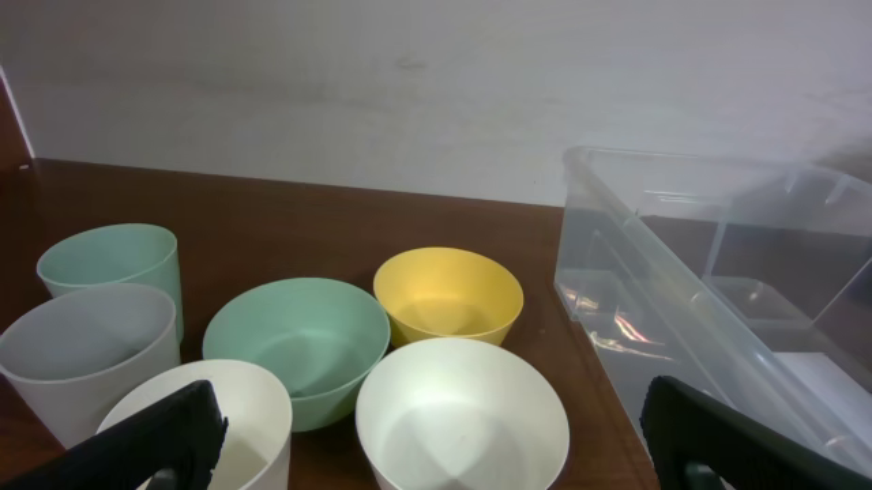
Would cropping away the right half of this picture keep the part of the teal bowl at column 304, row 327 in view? yes
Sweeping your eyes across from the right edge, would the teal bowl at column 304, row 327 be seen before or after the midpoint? after
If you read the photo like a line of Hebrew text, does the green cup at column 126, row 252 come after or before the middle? after
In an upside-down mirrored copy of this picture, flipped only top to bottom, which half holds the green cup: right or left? left
